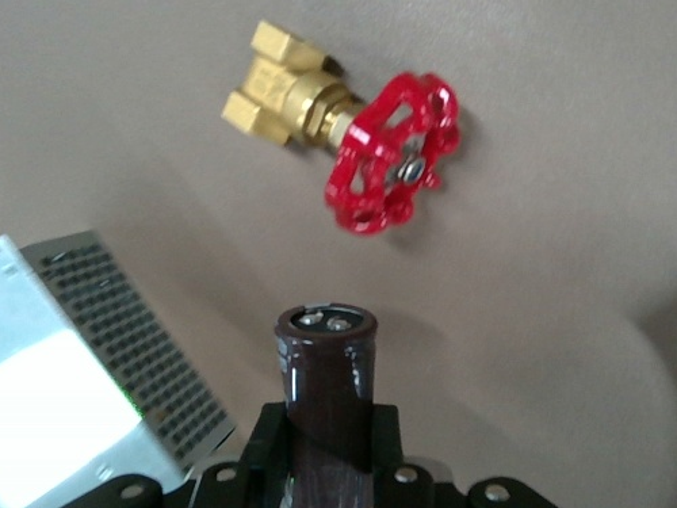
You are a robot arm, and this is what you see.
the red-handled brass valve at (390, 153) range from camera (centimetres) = 13.8
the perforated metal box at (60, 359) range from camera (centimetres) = 20.2
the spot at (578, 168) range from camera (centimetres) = 16.4
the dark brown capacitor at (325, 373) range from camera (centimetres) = 14.8
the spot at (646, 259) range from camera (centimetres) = 16.3
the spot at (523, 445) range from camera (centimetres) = 19.0
